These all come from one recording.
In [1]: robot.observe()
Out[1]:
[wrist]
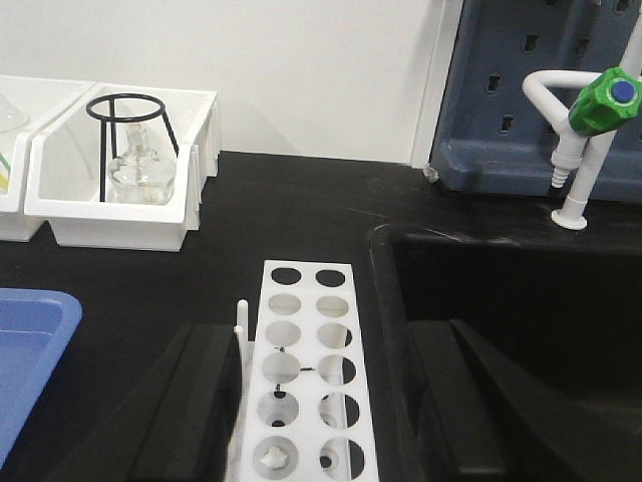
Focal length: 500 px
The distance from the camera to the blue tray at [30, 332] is 0.43 meters.
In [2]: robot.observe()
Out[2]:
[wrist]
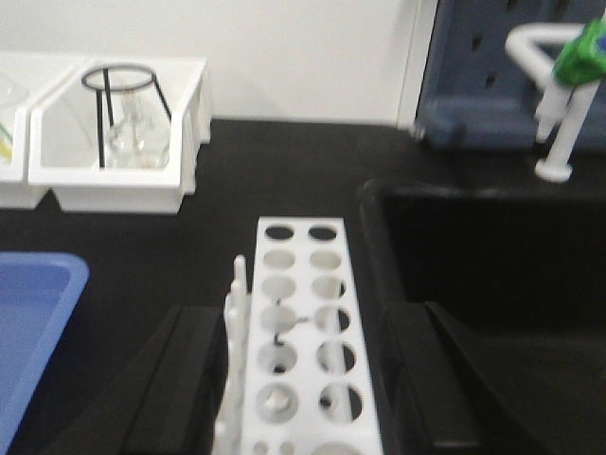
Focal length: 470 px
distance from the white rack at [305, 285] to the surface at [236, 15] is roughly 0.49 meters
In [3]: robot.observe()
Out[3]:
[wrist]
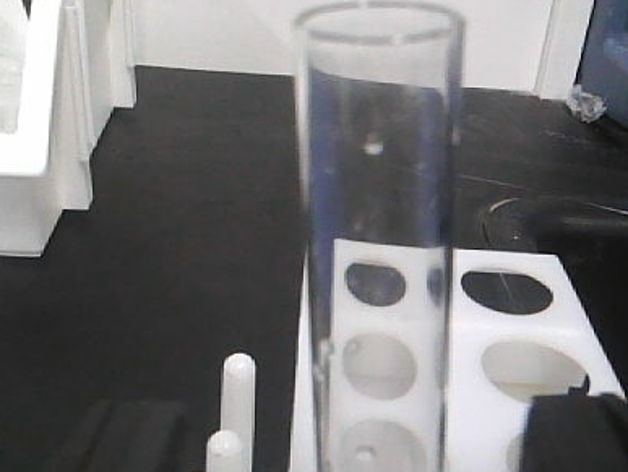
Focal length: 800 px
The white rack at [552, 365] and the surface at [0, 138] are 0.25 meters apart.
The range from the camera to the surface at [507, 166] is 0.50 meters.
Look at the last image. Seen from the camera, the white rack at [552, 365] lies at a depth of 0.18 meters.
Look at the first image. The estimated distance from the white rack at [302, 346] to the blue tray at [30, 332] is 0.26 meters.
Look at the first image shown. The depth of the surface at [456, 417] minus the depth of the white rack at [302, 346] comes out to -0.23 meters.
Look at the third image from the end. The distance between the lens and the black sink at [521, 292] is 0.65 meters.
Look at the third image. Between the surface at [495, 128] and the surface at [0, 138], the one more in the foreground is the surface at [0, 138].
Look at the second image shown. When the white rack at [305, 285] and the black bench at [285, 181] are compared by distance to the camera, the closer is the white rack.
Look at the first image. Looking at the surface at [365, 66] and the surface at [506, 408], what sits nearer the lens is the surface at [506, 408].
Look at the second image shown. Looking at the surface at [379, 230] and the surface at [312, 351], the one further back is the surface at [379, 230].
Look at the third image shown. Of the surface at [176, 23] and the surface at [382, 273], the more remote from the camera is the surface at [176, 23].
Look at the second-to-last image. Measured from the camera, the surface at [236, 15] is 0.67 meters away.
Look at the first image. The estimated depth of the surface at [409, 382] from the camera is 0.11 meters.
